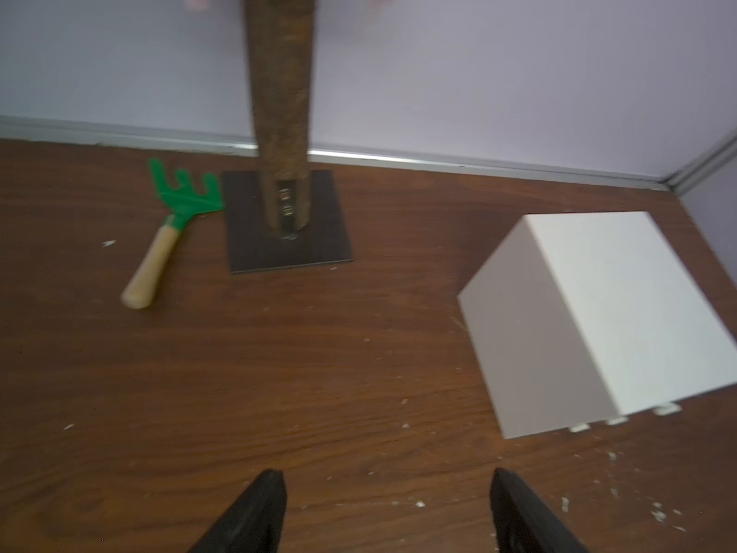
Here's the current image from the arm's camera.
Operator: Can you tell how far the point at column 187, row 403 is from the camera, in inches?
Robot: Roughly 11.5 in
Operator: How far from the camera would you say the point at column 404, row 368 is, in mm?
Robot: Roughly 344 mm
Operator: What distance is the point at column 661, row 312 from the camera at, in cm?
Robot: Roughly 25.8 cm
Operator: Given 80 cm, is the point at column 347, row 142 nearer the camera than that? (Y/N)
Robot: Y
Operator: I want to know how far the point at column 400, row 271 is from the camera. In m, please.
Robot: Roughly 0.409 m
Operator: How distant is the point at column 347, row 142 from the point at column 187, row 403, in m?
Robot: Roughly 0.397 m
